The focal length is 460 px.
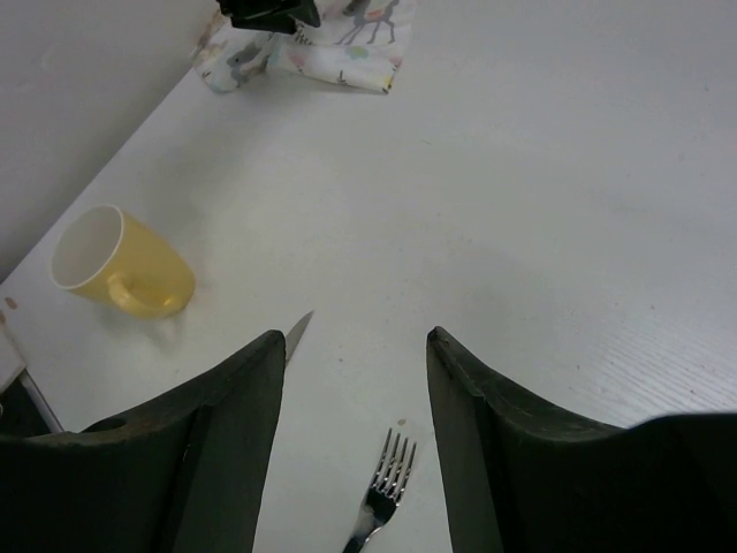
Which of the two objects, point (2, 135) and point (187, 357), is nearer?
point (187, 357)

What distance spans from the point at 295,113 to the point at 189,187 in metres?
0.147

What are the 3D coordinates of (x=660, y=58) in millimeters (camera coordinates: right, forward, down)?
(243, 377, -186)

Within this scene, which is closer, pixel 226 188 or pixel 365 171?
pixel 365 171

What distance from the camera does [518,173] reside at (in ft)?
1.227

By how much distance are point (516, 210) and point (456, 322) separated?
10.3cm

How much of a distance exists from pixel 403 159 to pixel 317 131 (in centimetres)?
11.4

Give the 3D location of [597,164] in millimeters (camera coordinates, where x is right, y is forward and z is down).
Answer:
(177, 354, -90)

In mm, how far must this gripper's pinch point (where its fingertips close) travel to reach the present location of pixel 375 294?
225

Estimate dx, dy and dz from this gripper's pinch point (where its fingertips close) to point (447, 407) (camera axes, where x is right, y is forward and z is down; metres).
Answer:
(0.023, -0.045, 0.010)

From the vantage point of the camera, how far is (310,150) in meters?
0.472

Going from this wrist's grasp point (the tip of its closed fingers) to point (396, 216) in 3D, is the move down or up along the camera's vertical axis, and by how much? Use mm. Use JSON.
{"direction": "up", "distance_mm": 75}

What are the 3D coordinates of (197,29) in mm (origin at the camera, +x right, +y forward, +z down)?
(-243, 632, -351)

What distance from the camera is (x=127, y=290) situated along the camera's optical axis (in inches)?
14.11

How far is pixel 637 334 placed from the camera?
29.3 cm

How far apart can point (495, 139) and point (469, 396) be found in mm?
352

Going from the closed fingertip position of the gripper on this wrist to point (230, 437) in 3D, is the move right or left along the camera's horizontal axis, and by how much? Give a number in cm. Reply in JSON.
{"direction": "left", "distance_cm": 2.3}

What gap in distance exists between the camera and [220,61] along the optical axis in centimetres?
60.1

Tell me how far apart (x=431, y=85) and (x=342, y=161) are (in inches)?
4.57

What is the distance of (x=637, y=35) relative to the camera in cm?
39.6

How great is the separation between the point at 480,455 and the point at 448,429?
0.031 metres

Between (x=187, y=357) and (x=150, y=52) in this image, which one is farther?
(x=150, y=52)

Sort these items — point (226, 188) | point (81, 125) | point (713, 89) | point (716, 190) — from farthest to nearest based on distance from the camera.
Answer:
point (81, 125) → point (226, 188) → point (713, 89) → point (716, 190)

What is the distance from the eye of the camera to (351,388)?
348 millimetres

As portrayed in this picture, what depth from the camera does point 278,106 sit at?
0.521 metres

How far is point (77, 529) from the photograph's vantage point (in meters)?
0.049

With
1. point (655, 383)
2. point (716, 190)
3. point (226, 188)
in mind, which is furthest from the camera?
point (226, 188)
